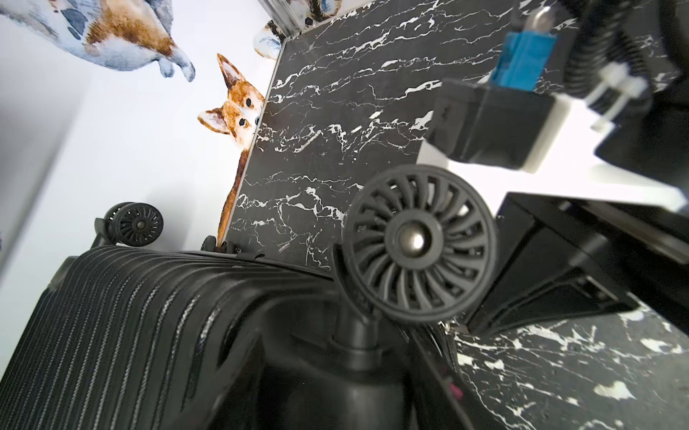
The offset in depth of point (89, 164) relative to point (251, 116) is -19.9 centimeters.
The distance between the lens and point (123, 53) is 35.0 centimeters.
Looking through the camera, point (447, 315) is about 7.5 centimeters away.
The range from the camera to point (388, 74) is 36.4 centimeters.
